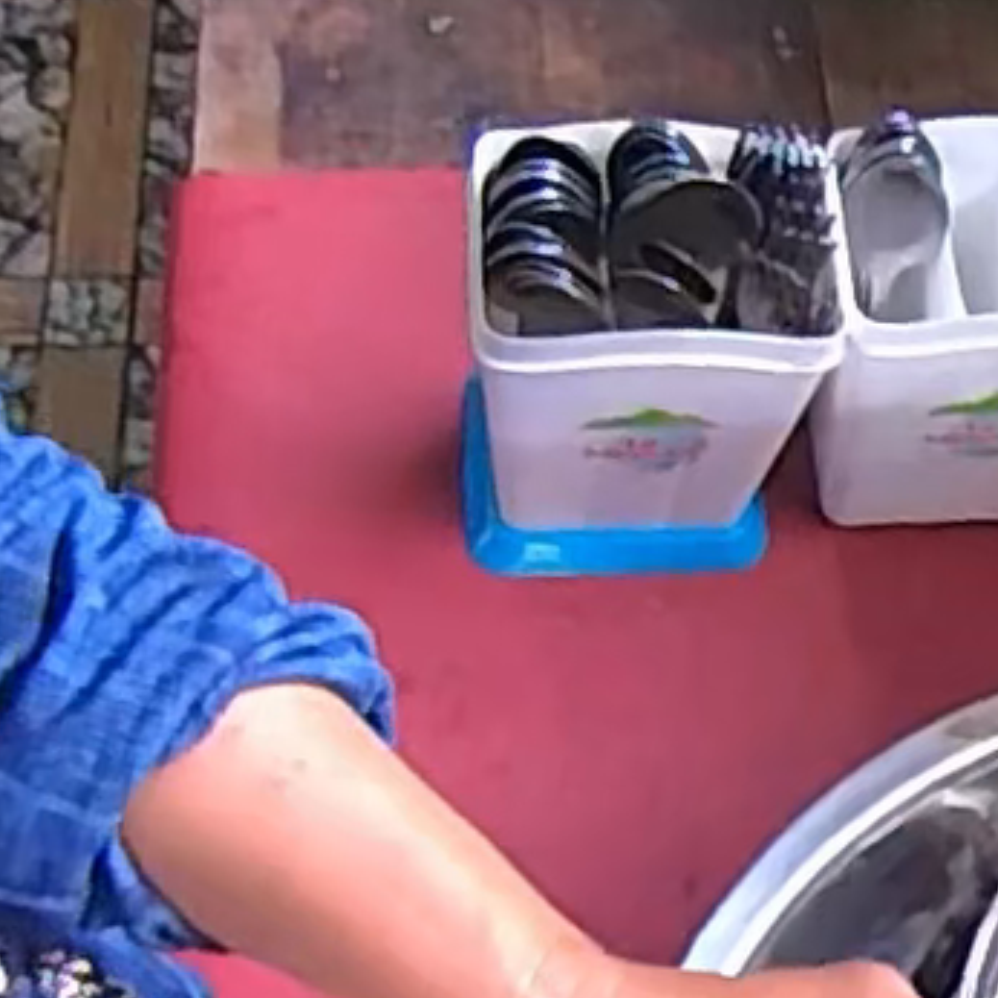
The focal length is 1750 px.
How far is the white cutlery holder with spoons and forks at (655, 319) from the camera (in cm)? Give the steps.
Endpoints: (657, 122), (657, 570)
Actual size ≈ 16.1 cm
Size in the image = 570 - 122 = 448 px
Distance from the camera = focal length * actual size / size in the image = 1750 * 16.1 / 448 = 62.9 cm
